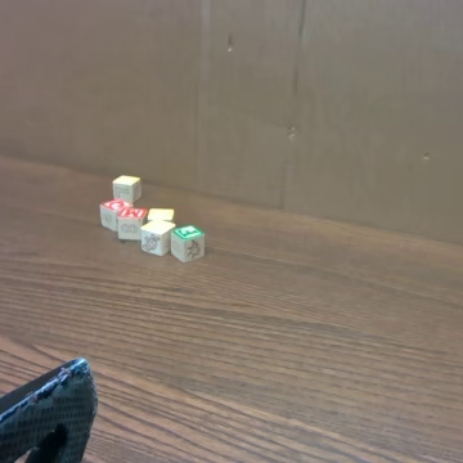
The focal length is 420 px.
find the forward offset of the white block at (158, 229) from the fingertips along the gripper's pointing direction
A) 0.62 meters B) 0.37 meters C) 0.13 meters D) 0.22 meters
B
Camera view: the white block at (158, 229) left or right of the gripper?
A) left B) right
A
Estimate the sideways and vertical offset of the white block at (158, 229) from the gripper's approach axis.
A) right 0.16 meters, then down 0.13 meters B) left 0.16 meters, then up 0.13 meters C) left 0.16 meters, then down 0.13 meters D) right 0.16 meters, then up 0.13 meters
C
